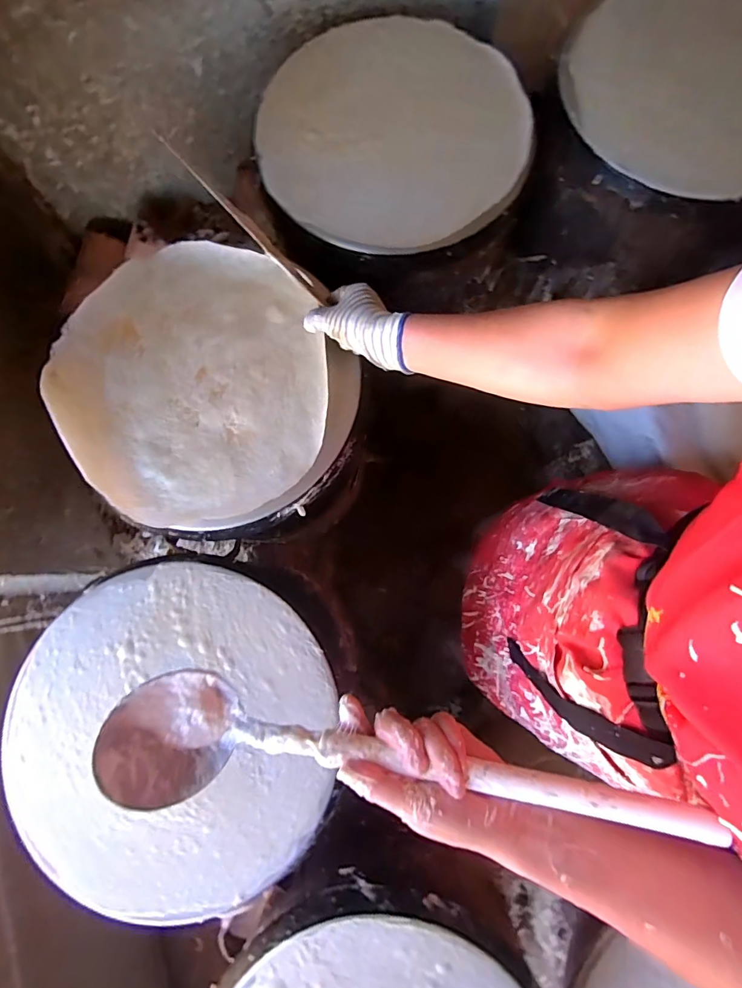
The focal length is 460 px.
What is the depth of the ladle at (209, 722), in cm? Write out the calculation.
Endpoints: (93, 771), (710, 812)
Real size ≈ 42.1 cm
Apparent size = √((710 − 93)² + (812 − 771)²) = 618 px
Distance from the camera = focal length × real size / apparent size = 460 × 42.1 / 618 = 31.3 cm
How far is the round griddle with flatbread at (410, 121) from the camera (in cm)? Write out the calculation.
Endpoints: (254, 135), (533, 135)
Real size ≈ 37.2 cm
Apparent size = 533 − 254 = 279 px
Distance from the camera = focal length × real size / apparent size = 460 × 37.2 / 279 = 61.3 cm
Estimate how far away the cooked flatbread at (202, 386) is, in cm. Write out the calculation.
Endpoints: (185, 241), (183, 531)
Real size ≈ 35.4 cm
Apparent size = √((185 − 183)² + (531 − 241)²) = 290 px
Distance from the camera = focal length × real size / apparent size = 460 × 35.4 / 290 = 56.2 cm
